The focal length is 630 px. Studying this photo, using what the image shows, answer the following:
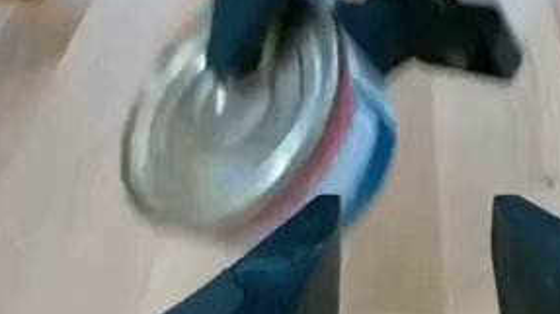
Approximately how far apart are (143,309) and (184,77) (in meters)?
0.14

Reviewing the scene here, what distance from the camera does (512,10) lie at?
0.44 metres

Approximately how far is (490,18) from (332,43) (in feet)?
0.32

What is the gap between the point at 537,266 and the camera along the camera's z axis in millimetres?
81

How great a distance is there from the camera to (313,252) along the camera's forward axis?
0.08 metres

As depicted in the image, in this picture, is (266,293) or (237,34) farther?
(237,34)

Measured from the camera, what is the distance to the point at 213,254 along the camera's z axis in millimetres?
317

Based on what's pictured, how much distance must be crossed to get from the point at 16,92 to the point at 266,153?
0.845 ft

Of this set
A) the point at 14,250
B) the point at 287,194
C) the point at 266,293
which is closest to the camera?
the point at 266,293

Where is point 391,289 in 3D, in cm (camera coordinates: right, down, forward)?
(5.4, 6.3, 30.4)

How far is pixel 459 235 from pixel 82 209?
0.633ft

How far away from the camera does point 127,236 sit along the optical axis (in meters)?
0.32

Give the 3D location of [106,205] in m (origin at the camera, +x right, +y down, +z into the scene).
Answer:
(-0.088, 0.024, 0.336)

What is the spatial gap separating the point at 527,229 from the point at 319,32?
114 mm

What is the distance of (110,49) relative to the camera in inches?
16.17

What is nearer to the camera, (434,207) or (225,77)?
(225,77)

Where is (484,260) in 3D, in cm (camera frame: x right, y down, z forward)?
(10.4, 5.2, 31.4)

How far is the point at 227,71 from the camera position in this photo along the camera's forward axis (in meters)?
0.19

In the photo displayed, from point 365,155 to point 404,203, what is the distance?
0.16 m

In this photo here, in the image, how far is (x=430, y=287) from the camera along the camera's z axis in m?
0.30

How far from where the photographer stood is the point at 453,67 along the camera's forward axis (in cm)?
24.5

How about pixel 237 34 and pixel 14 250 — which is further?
pixel 14 250

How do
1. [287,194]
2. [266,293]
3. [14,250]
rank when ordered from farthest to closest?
[14,250]
[287,194]
[266,293]
